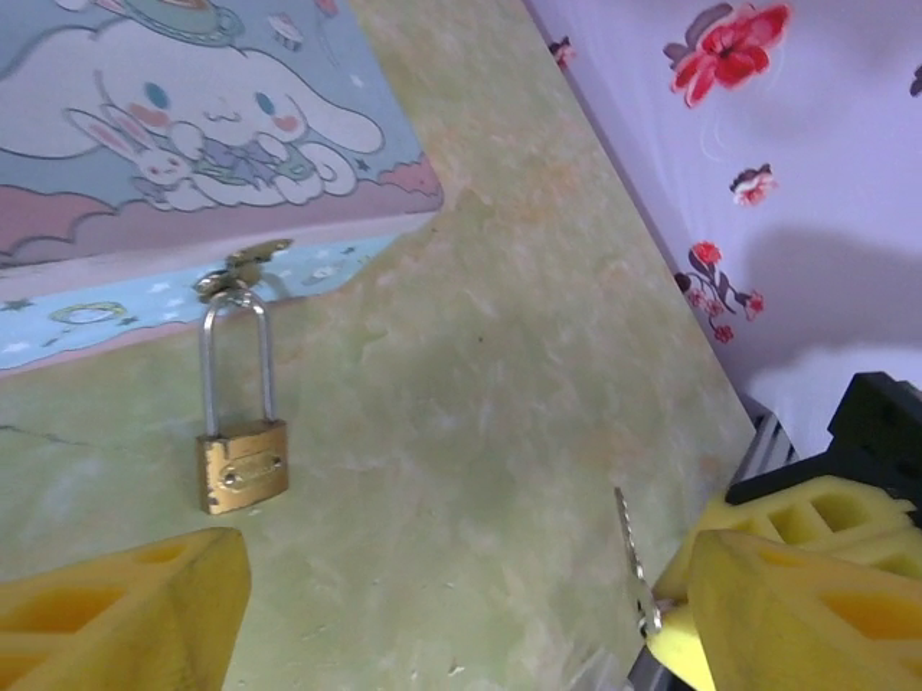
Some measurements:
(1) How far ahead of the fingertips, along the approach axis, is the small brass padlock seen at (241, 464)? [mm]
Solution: About 74 mm
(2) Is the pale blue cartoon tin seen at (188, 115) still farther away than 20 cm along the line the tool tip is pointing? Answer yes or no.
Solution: No
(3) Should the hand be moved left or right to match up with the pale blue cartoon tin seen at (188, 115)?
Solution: Left
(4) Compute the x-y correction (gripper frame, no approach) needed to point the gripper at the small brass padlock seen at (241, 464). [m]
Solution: Left 0.075 m; down 0.053 m
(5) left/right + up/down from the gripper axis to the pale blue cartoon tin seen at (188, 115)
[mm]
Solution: Left 80 mm; up 52 mm
